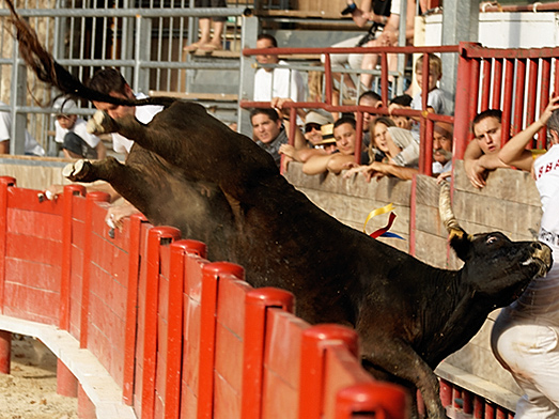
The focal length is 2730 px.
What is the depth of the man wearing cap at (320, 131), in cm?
2375.0
